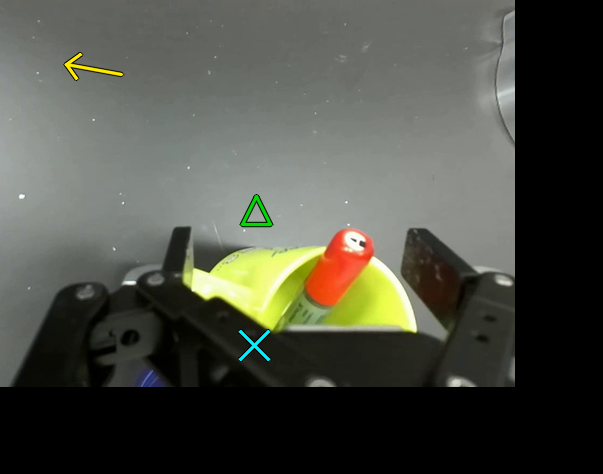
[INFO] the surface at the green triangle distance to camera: 27.7 cm
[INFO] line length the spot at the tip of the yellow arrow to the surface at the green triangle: 15.5 cm
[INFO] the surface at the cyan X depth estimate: 8.2 cm
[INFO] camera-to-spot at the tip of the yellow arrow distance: 23.7 cm
